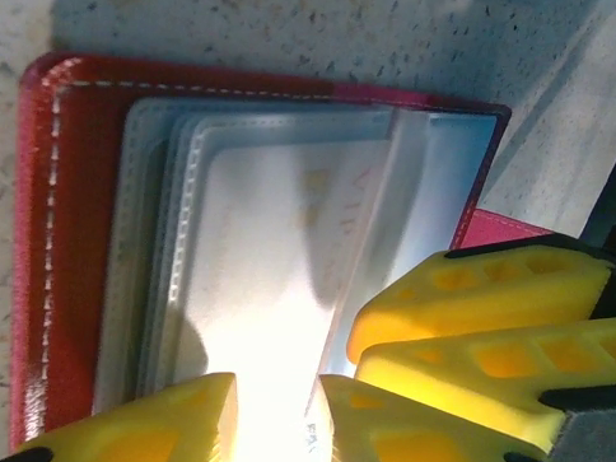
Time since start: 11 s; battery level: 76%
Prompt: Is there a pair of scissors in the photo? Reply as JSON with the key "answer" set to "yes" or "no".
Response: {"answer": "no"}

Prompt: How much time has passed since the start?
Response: 11 s

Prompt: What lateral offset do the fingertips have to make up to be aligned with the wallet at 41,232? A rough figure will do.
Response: left 3cm

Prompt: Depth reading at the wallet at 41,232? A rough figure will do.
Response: approximately 6cm

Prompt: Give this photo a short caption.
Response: Yellow gripper fingers over an open card holder

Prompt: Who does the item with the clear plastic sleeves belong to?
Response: The photo doesn't show who owns it.

